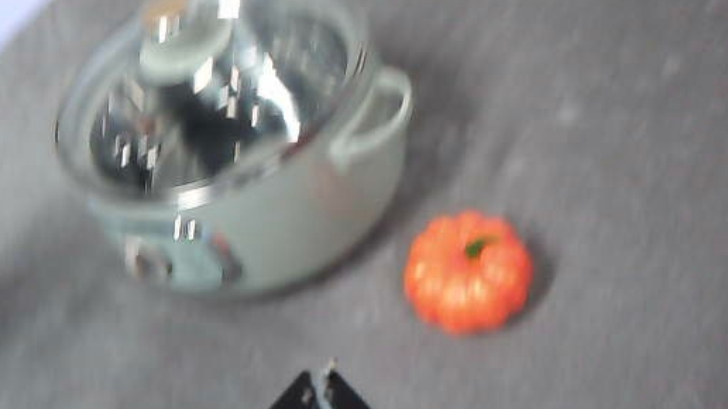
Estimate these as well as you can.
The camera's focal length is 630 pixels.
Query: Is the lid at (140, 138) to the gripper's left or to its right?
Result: The lid at (140, 138)? left.
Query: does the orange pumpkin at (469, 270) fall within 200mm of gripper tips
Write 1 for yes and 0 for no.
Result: 0
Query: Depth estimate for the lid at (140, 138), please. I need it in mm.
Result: That's 530mm.
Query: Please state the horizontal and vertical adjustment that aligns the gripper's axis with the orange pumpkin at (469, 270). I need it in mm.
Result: Go 96mm to the right and 76mm down.
